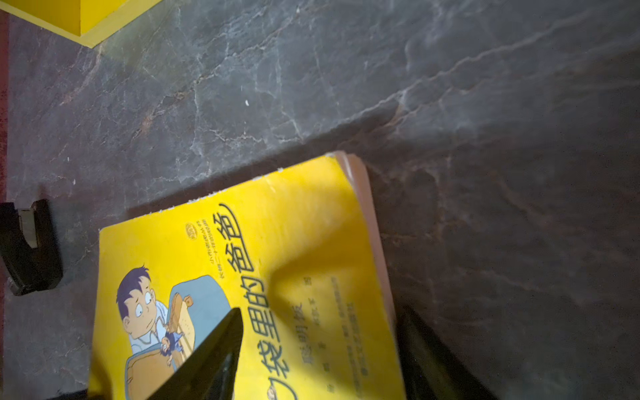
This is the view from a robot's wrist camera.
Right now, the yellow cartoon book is 35 millimeters from the gripper tips.
